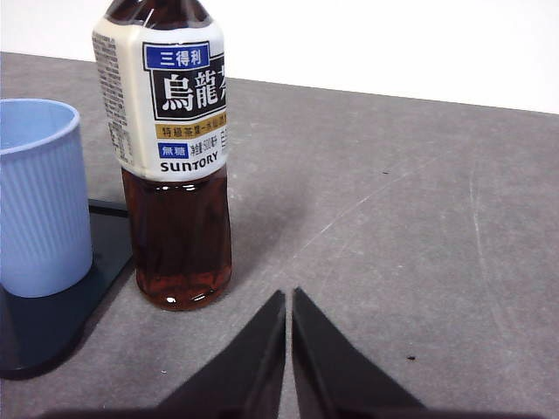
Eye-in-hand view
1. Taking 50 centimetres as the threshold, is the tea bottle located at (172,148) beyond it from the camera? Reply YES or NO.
NO
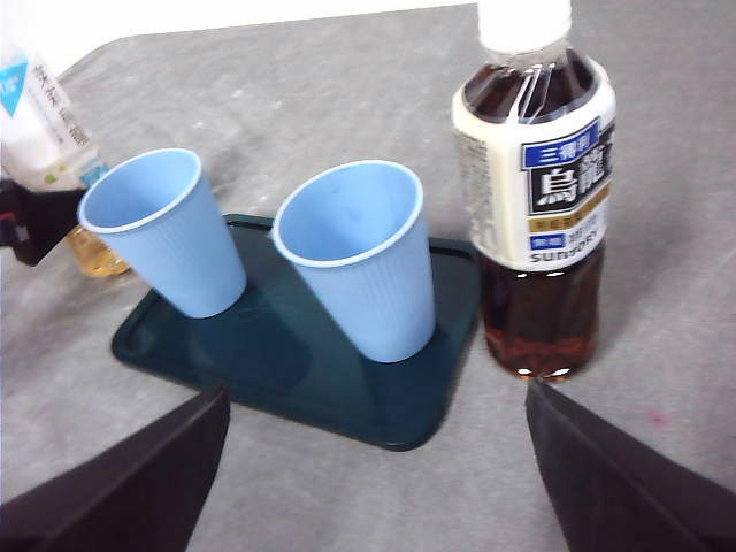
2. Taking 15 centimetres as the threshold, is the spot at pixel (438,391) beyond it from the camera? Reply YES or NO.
YES
